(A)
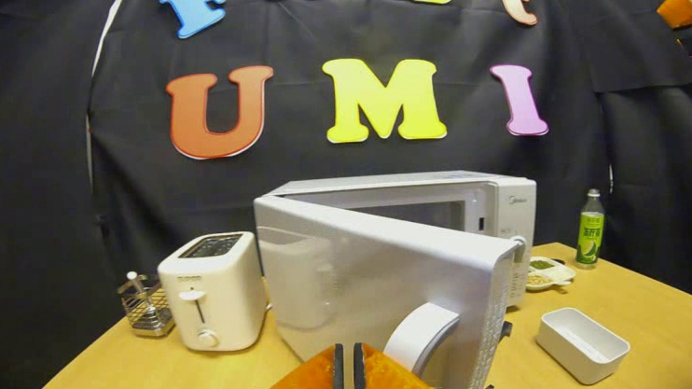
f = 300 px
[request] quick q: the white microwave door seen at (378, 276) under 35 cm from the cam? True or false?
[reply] True
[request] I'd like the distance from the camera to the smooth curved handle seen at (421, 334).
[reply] 12.4 cm
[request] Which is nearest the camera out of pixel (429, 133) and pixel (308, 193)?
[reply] Pixel (308, 193)
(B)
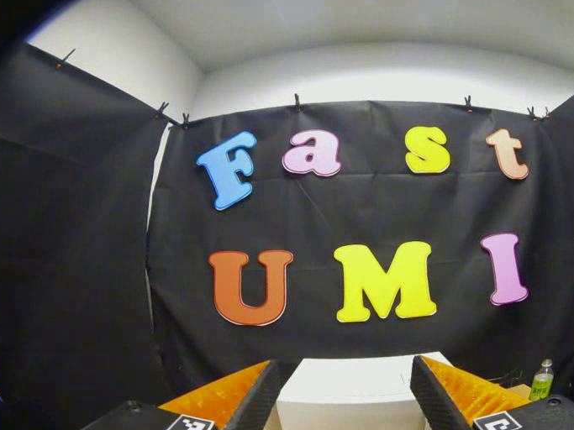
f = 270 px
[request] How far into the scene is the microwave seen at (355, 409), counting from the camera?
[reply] 35.0 cm
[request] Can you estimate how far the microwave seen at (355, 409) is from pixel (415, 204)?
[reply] 76.4 cm
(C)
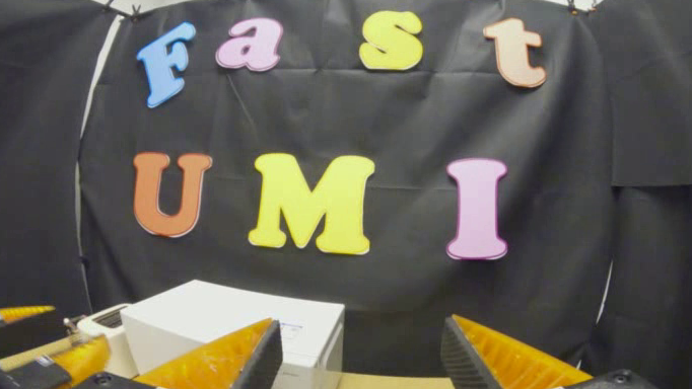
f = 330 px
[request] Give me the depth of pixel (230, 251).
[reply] 94.4 cm
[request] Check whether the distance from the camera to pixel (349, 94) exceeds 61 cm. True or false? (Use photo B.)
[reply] True
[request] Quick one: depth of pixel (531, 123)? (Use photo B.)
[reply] 81.6 cm
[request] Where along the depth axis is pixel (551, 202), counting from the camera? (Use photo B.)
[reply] 66.6 cm
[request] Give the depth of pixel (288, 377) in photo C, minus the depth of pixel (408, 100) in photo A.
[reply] -38.9 cm
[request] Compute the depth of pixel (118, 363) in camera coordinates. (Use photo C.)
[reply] 45.8 cm
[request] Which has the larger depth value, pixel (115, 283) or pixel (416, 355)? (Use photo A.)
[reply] Pixel (115, 283)
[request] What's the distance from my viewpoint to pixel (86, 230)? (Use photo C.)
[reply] 99.3 cm
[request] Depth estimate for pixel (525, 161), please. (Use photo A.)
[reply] 82.7 cm
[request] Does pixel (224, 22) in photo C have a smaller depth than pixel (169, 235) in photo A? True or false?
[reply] False
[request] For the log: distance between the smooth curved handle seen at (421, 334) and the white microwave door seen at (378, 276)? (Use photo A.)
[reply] 5.4 cm
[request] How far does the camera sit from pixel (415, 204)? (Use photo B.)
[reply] 86.7 cm
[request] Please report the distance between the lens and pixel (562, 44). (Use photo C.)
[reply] 77.1 cm
